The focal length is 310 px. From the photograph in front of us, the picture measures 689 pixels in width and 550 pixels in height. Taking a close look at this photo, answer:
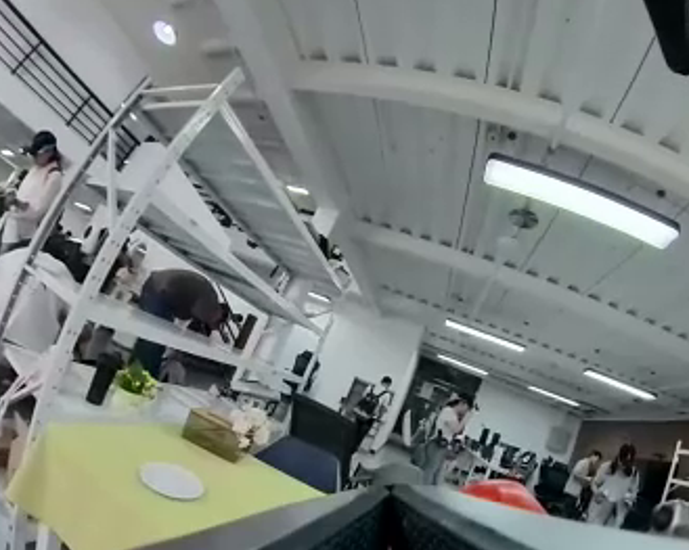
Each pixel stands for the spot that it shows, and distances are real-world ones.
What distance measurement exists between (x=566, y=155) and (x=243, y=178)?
6.299 feet

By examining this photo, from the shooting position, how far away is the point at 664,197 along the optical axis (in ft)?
4.82

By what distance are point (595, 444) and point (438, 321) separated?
335.5 cm

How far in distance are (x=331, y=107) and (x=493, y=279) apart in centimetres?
230.9

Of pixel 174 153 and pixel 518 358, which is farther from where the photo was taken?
pixel 518 358

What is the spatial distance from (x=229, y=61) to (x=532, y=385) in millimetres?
6568

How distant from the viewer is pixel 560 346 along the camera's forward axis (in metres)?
4.11

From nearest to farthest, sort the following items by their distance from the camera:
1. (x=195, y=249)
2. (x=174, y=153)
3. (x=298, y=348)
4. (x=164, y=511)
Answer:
(x=164, y=511)
(x=174, y=153)
(x=195, y=249)
(x=298, y=348)

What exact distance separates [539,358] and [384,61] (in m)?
4.37

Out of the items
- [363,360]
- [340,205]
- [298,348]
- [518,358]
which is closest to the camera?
[340,205]

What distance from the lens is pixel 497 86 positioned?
1.60m

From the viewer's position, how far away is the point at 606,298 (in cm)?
268.9

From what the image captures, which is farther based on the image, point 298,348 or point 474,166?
point 298,348

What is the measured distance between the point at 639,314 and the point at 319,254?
3400mm

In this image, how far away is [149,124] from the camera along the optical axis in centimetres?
144.5

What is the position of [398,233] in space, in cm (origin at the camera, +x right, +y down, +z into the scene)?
(61.4, -48.8, 361.0)

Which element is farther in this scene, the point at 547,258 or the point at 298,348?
the point at 298,348

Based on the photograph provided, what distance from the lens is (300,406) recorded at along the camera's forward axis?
1.75 metres

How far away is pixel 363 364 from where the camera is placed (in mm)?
5083

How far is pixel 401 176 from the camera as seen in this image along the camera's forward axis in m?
2.79

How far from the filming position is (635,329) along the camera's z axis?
2575 mm

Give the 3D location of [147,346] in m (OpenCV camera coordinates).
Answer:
(-1.639, 0.531, 2.398)

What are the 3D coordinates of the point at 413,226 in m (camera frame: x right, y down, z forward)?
(0.744, -0.538, 3.428)
